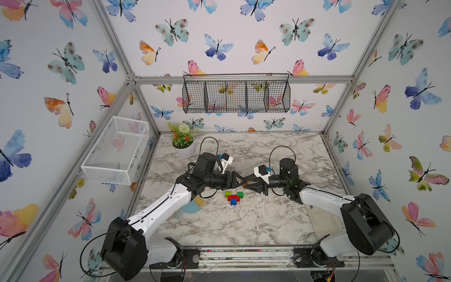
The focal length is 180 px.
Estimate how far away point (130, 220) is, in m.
0.434
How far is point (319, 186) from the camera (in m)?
0.975
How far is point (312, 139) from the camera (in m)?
1.197
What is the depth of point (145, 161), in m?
1.142
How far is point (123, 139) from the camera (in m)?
0.919
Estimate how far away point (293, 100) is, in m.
1.090
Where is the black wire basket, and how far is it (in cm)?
(240, 92), 99.1 cm
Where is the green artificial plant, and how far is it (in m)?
(182, 137), 0.993 m
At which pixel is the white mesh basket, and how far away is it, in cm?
(119, 149), 88.0 cm
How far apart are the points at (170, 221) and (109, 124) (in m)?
0.511
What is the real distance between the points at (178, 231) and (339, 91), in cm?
114.7
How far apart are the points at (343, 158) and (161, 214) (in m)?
1.111
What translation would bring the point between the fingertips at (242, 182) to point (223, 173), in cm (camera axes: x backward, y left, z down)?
4.7, 7.8, -4.6
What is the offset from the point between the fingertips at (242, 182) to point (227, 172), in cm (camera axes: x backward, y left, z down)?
7.6, 6.2, -5.3
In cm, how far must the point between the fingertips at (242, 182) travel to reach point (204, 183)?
20.0
